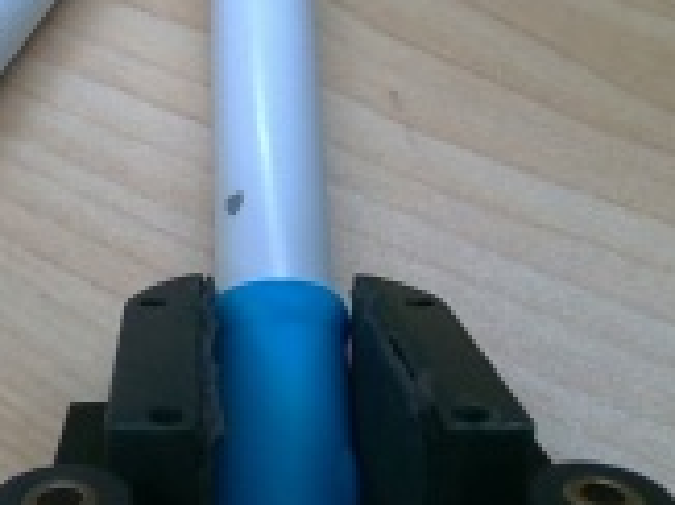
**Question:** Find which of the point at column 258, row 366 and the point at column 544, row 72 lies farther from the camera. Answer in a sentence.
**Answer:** Depth comparison of the point at column 258, row 366 and the point at column 544, row 72: the farther is the point at column 544, row 72.

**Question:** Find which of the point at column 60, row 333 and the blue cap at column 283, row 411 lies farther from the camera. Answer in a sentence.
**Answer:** Depth comparison of the point at column 60, row 333 and the blue cap at column 283, row 411: the farther is the point at column 60, row 333.

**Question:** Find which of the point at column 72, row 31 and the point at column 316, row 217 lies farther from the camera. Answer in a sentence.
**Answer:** Depth comparison of the point at column 72, row 31 and the point at column 316, row 217: the farther is the point at column 72, row 31.

